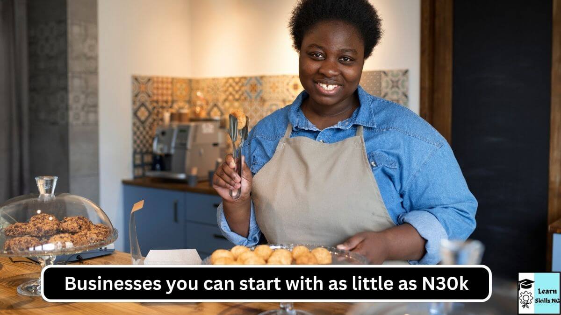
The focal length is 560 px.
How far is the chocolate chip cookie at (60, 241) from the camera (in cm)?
140.8
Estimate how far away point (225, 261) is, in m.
1.121
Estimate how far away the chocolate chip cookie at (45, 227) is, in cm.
143.7
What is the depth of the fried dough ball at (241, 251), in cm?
121.5
